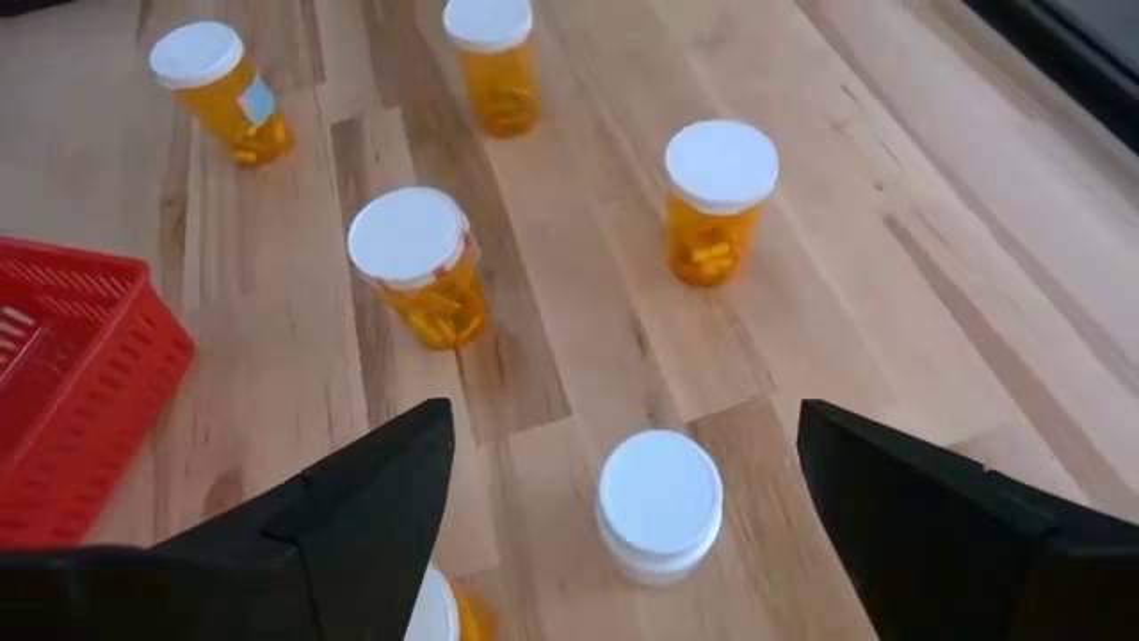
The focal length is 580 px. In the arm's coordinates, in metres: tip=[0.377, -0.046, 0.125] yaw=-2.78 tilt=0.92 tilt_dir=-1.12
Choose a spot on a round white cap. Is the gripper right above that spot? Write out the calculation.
Round white cap: pixel (196, 54)
Going straight down, the gripper lands at: (644, 506)
Offset right in the image: about -0.214 m
Offset up in the image: about 0.228 m
Image right, in the arm's axes = (cos(yaw), sin(yaw)) = (cos(-2.78), sin(-2.78)) = (-0.935, -0.354)
Image up, in the arm's axes = (-sin(yaw), cos(yaw)) = (0.354, -0.935)
Move = offset right * image right + offset up * image up = -0.214 * (-0.935, -0.354) + 0.228 * (0.354, -0.935) = (0.281, -0.137) m
New position = tip + move = (0.377, -0.046) + (0.281, -0.137) = (0.658, -0.183) m
Length of the move = sqrt(0.281^2 + (-0.137)^2) = 0.313 m
Lined up (within 0.02 m)? 0.313 >= 0.02, so no
